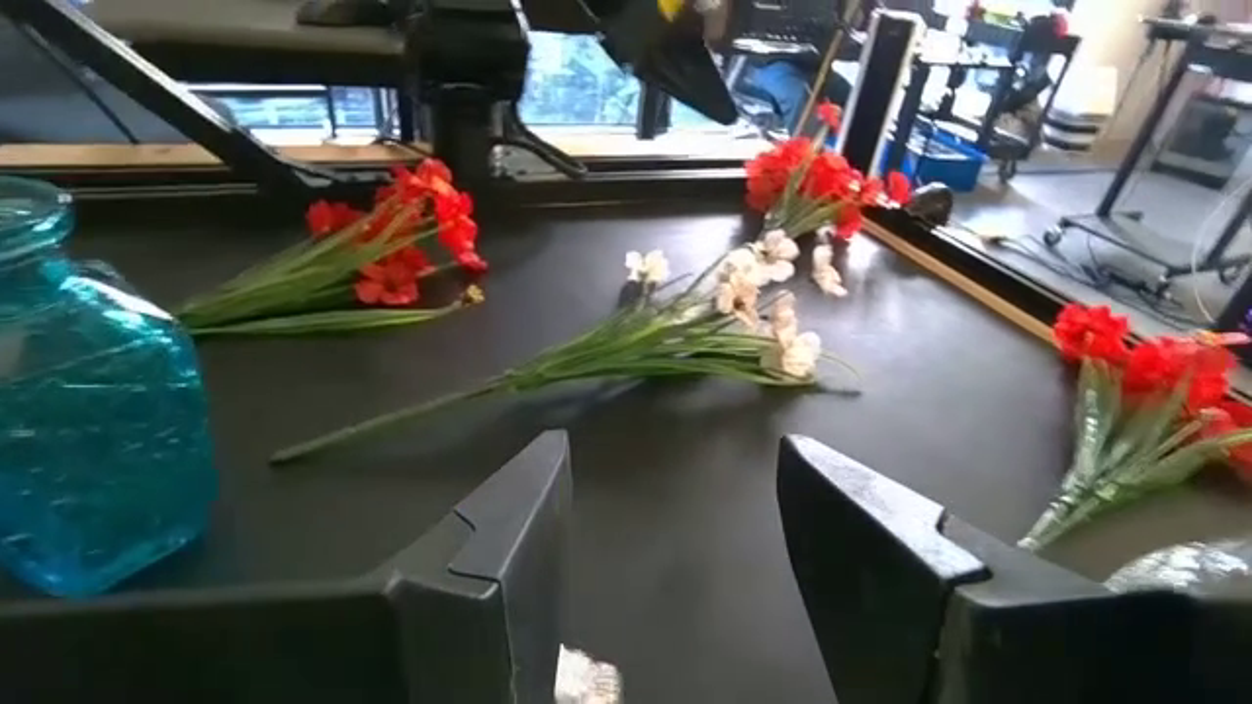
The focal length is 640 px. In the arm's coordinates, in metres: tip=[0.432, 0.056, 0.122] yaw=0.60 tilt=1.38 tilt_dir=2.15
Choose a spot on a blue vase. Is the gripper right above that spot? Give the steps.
Blue vase: at (79, 450)
Spot straight below the gripper: below the picture
Error right in the picture ≈ -0.162 m
Error up in the picture ≈ 0.052 m
Picture right, in the arm's axes = (cos(yaw), sin(yaw)) = (cos(0.60), sin(0.60)) = (0.825, 0.565)
Picture up, in the arm's axes = (-sin(yaw), cos(yaw)) = (-0.565, 0.825)
Move = error right × picture right + error up × picture up = -0.162 × (0.825, 0.565) + 0.052 × (-0.565, 0.825) = (-0.163, -0.049) m
Goal = tip + move = (0.432, 0.056) + (-0.163, -0.049) = (0.269, 0.007) m
Length of the move = √((-0.163)² + (-0.049)²) = 0.170 m
Lined up (within 0.02 m)? 0.170 ≥ 0.02, so no
